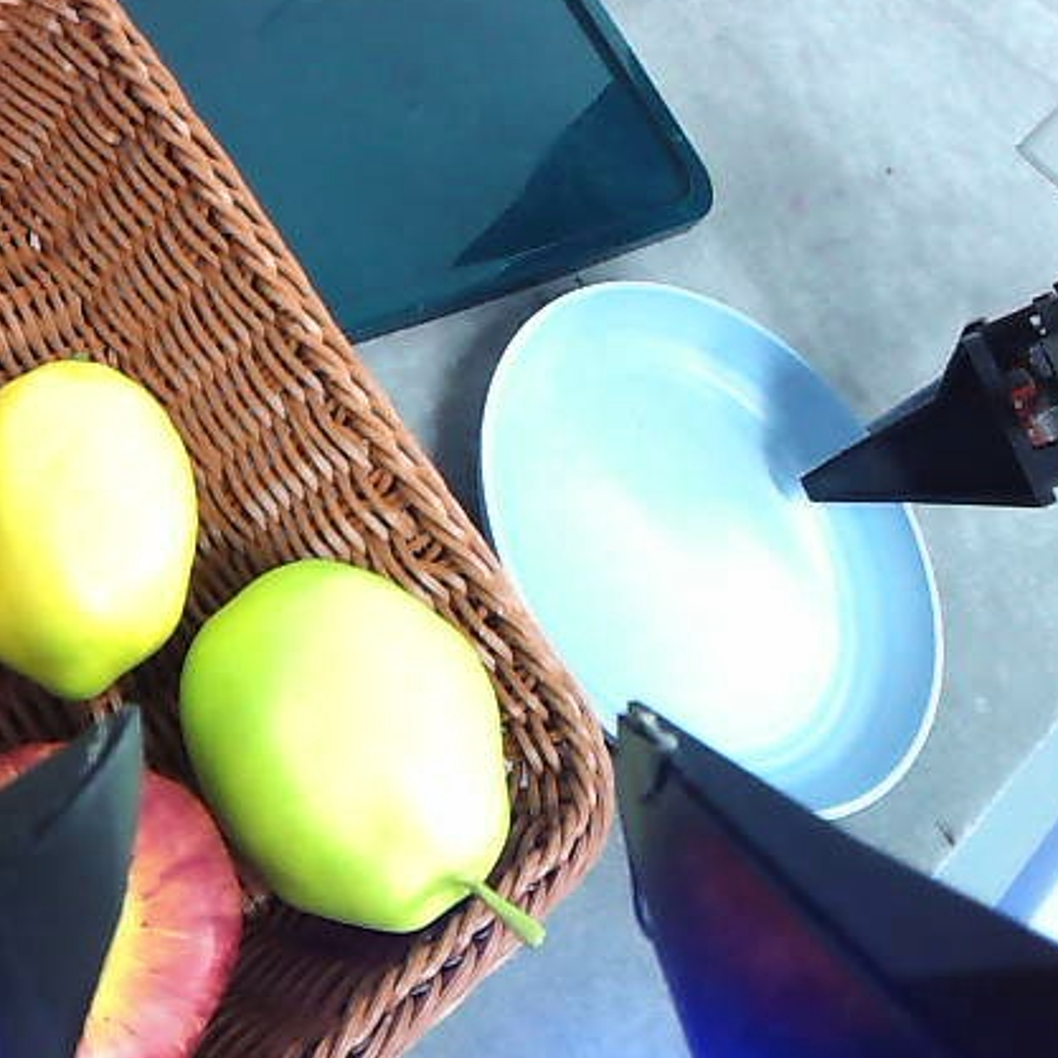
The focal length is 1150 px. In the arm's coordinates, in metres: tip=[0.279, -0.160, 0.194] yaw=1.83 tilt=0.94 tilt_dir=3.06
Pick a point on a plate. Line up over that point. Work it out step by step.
Plate: at (709, 539)
Where the gripper would land: (64, 988)
Error right in the image ≈ 0.216 m
Error up in the image ≈ 0.164 m
Image right, in the arm's axes = (cos(yaw), sin(yaw)) = (cos(1.83), sin(1.83)) = (-0.256, 0.967)
Image up, in the arm's axes = (-sin(yaw), cos(yaw)) = (-0.967, -0.256)
Move = error right × image right + error up × image up = 0.216 × (-0.256, 0.967) + 0.164 × (-0.967, -0.256) = (-0.214, 0.167) m
Goal = tip + move = (0.279, -0.160) + (-0.214, 0.167) = (0.065, 0.007) m
Length of the move = √((-0.214)² + 0.167²) = 0.271 m
Already lined up (within 0.02 m)? 0.271 ≥ 0.02, so no
